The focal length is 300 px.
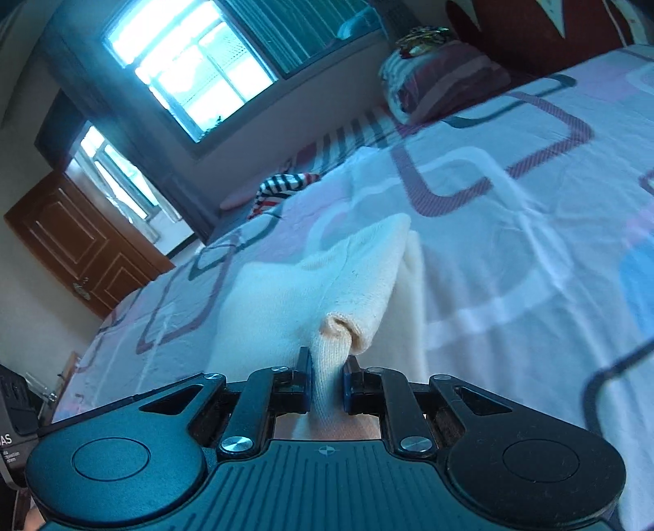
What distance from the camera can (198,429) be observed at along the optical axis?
0.209 feet

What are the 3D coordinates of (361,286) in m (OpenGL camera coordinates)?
(0.018, -0.002, -0.160)

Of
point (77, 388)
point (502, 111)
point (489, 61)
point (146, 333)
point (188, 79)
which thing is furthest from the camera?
point (188, 79)

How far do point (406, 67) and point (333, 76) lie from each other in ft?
2.274

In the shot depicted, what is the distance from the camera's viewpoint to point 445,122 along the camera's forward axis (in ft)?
1.356

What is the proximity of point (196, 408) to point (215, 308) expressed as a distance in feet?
1.293

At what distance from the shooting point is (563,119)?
0.829 feet

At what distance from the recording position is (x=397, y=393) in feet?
0.260

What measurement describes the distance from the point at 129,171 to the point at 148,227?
36.87 inches

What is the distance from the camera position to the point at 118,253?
236.9 centimetres

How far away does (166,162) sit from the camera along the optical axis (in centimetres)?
193.8

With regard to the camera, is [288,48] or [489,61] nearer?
[489,61]

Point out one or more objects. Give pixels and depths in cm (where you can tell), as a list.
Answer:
- wooden door [77, 241]: 200.9 cm
- cream garment [327, 286]

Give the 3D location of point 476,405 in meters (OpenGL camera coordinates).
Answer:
(0.041, -0.034, -0.072)

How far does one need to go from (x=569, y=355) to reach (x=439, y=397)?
0.127m

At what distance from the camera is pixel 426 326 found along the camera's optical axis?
0.215m

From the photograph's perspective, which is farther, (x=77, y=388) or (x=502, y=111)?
(x=77, y=388)

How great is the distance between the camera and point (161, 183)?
77.26 inches
